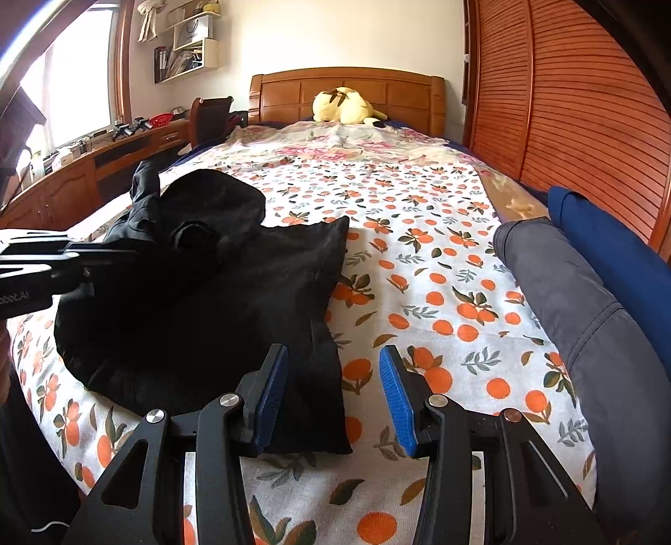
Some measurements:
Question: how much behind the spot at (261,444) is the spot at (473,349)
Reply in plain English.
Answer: My estimate is 6.3 in.

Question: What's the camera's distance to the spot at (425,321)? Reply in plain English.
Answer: Approximately 10.0 in.

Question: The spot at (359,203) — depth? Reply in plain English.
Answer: Its depth is about 19.6 in.

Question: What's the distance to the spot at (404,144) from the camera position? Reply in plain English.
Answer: Around 43.6 in.

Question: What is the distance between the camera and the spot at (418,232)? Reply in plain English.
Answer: Somewhere near 15.9 in.

